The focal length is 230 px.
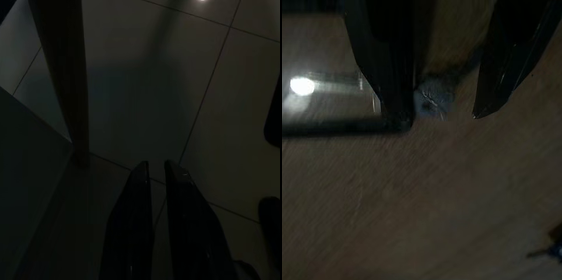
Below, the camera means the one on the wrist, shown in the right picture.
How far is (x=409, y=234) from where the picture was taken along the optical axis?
0.192 metres

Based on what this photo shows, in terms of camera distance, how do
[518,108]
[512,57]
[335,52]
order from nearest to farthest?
[512,57] < [335,52] < [518,108]

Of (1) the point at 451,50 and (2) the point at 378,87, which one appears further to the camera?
(1) the point at 451,50

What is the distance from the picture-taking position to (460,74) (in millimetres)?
108

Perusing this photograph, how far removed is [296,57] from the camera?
9.7cm

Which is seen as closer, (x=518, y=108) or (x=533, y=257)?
(x=518, y=108)

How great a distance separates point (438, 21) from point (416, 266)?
0.224 metres

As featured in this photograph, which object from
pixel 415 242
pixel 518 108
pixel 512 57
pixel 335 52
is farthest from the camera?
pixel 415 242

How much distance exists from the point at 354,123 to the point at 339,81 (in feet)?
0.074

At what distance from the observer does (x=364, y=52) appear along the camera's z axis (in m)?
0.066

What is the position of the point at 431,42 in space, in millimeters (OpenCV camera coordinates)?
(4, -41, 99)

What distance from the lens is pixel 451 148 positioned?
0.462ft

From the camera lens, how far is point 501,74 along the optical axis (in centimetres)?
7.1

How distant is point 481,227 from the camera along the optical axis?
20.0cm

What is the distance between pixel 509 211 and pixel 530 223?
0.036 m

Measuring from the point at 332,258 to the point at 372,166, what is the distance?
4.63 inches

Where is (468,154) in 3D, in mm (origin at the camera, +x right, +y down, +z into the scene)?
(29, 9, 146)

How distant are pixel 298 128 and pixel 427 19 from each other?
8.1 cm

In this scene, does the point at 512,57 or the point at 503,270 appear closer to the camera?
the point at 512,57

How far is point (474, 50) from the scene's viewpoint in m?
0.103

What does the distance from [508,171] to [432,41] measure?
106 mm

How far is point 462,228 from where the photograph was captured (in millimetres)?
196

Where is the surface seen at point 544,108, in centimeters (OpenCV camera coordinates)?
(7.1, -1.8, 13.4)
